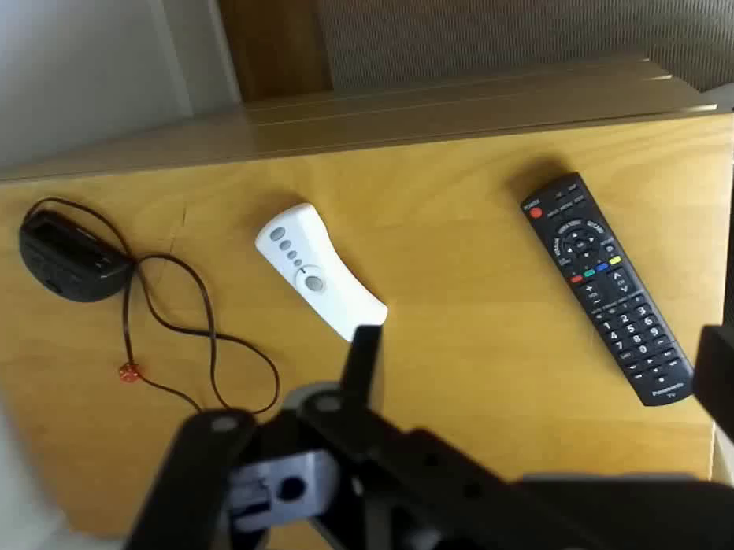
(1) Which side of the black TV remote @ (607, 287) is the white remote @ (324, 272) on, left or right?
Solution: Left.
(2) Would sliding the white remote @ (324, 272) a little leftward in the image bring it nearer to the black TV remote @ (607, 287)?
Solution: No.
